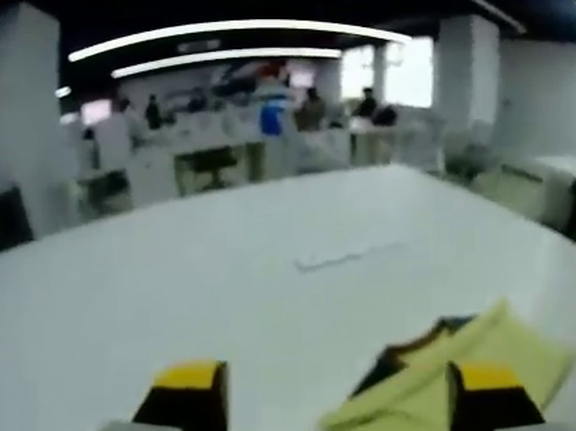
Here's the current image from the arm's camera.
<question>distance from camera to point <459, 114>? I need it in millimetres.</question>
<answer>3605 millimeters</answer>
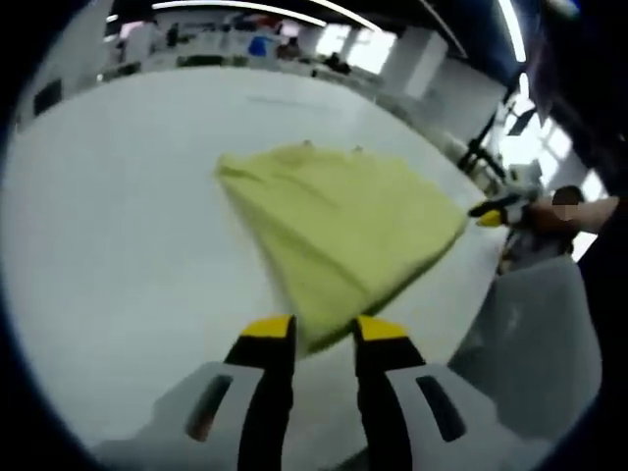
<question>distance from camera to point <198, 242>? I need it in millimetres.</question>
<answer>143 millimeters</answer>
